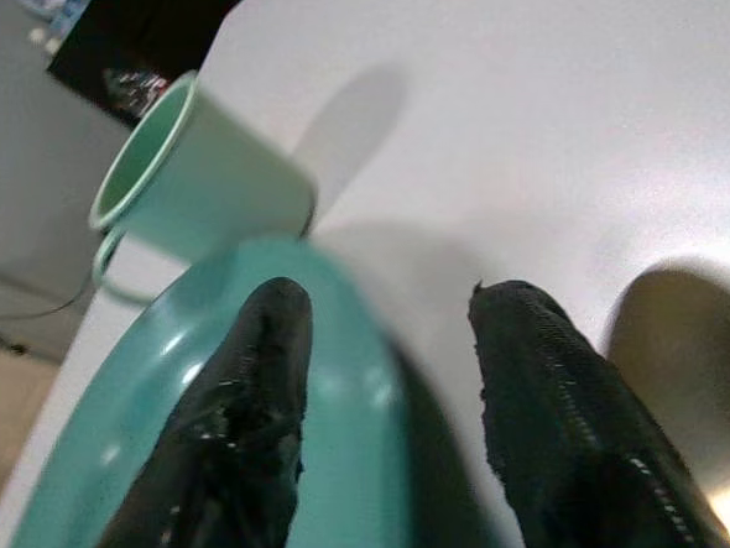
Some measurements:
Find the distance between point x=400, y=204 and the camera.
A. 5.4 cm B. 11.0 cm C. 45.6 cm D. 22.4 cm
D

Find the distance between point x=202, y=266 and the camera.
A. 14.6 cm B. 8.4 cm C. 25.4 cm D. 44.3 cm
C

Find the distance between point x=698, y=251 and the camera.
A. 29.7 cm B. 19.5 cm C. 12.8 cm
C

